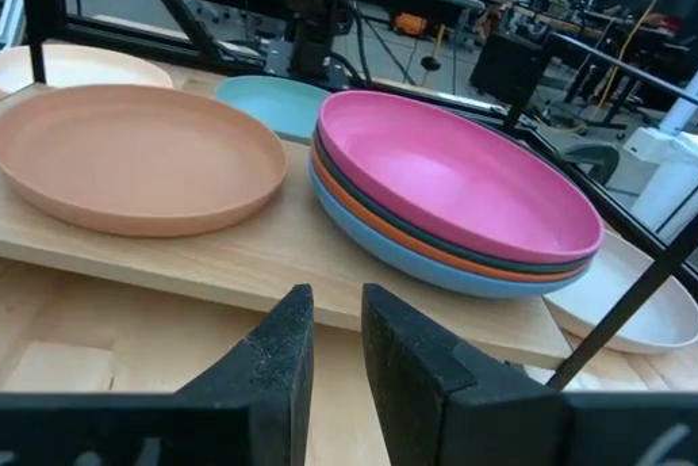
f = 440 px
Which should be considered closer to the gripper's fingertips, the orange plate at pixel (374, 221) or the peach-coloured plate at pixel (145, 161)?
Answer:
orange plate
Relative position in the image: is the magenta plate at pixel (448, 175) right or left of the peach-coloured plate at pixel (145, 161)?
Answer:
right
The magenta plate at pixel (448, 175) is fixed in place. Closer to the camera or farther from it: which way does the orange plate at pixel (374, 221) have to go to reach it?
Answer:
farther
